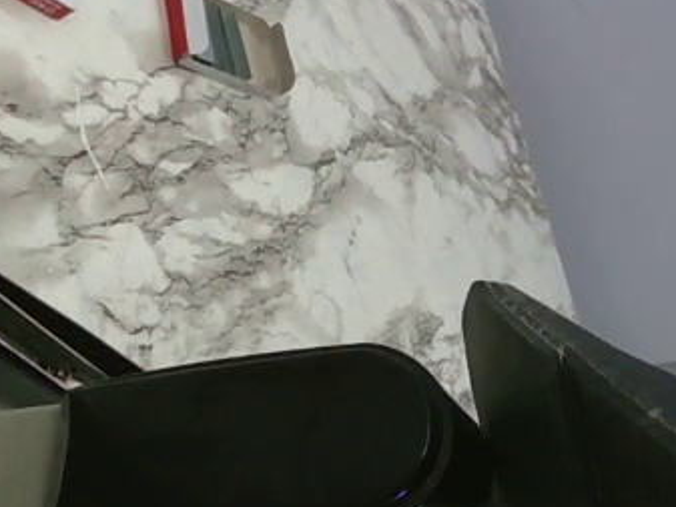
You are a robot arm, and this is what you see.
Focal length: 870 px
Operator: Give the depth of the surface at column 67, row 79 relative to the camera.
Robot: 31.1cm.
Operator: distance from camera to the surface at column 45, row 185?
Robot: 29.0cm.
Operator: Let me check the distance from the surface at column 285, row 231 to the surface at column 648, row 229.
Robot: 49.2cm.
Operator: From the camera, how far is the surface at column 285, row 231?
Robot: 41.5cm.
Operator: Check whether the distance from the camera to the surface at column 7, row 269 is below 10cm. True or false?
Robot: False.
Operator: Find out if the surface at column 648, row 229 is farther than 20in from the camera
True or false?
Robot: True.
